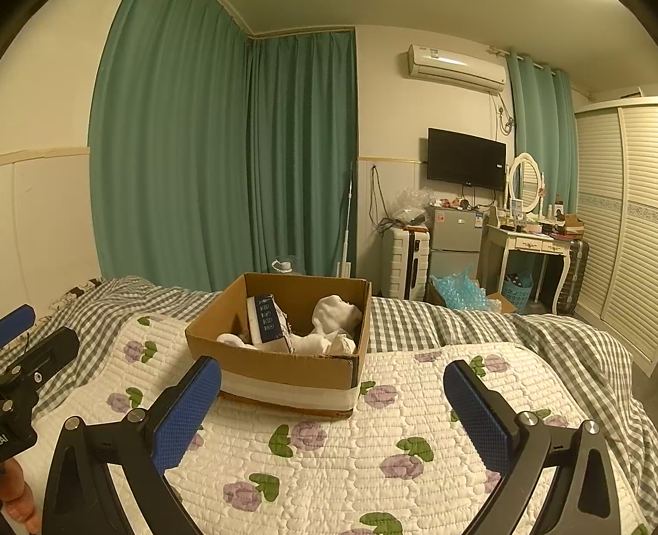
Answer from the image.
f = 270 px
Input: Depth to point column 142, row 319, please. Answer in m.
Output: That's 0.42m.
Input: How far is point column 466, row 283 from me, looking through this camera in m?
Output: It's 1.48m away.
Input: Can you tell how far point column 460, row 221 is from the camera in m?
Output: Depth: 1.72m.
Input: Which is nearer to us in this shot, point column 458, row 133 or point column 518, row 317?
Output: It's point column 518, row 317.
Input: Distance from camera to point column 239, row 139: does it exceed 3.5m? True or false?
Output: False.
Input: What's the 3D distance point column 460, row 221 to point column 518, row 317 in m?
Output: ~1.39m
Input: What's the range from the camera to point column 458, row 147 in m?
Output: That's 1.85m.
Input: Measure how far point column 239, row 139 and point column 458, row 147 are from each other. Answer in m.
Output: I get 1.77m.
